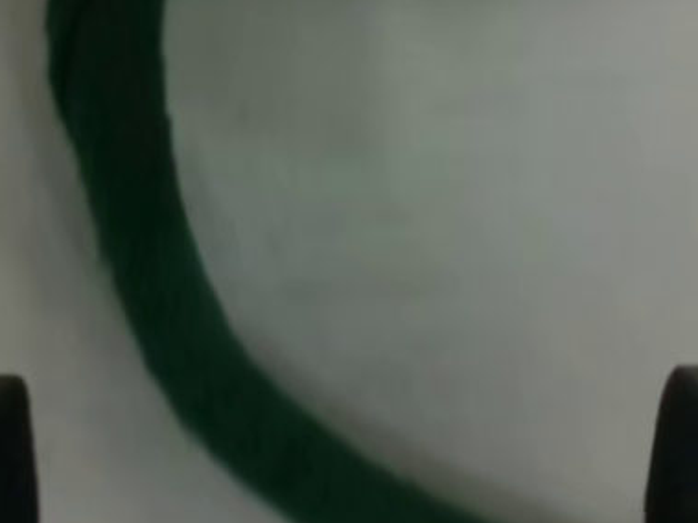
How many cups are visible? There are no cups visible.
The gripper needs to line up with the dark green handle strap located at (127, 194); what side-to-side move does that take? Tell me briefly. Probably 3.8 centimeters to the left.
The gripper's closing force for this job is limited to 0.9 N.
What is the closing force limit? 0.9 N
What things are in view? Dark green curved band, pale surface, two black gripper tips
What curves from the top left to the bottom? A dark green strap-like band
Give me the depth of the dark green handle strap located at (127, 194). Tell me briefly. The camera is 21.5 centimeters from the dark green handle strap located at (127, 194).
